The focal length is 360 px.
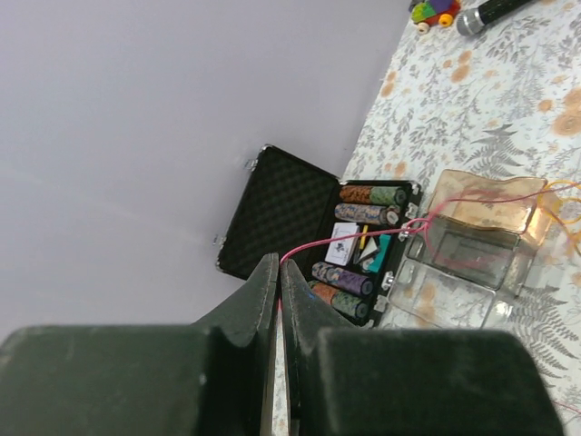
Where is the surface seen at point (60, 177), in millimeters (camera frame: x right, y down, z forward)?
(-404, -79, 639)

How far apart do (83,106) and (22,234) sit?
25.2 centimetres

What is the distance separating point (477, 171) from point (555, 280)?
8.76 inches

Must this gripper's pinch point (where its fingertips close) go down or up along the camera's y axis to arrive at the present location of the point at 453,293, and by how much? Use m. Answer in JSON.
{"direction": "down", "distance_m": 0.099}

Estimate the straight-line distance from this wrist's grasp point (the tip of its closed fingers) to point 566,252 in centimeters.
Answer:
49.4

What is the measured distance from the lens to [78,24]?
0.61 m

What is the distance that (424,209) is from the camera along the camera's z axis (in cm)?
67.5

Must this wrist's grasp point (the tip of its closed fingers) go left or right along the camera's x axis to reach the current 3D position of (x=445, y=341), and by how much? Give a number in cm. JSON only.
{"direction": "right", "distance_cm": 1.7}

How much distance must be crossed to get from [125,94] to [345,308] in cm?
58.4

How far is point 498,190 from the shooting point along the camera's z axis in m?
0.57

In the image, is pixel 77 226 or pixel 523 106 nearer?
pixel 523 106

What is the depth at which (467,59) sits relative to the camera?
0.72 m

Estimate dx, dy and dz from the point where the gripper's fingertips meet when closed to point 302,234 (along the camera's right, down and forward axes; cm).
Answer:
(4.6, 1.3, 68.0)

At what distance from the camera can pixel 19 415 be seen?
0.095 ft

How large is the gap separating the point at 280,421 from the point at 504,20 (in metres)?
0.94

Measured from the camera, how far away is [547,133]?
1.775 feet

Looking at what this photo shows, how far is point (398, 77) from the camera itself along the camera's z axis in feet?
2.88

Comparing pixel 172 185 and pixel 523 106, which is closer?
pixel 523 106

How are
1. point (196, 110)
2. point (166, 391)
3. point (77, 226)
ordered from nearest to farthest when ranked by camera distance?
1. point (166, 391)
2. point (77, 226)
3. point (196, 110)

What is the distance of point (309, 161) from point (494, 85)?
1.358ft

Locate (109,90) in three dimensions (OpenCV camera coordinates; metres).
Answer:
(-0.322, -0.242, 0.654)

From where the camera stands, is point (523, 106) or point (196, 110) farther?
point (196, 110)

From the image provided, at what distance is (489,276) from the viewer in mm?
534

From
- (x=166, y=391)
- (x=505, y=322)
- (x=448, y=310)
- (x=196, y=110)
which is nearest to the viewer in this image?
(x=166, y=391)

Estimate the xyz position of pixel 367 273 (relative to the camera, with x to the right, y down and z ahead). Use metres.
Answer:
(0.165, 0.103, 0.699)

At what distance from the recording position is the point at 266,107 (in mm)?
812

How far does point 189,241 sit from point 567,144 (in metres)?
0.69
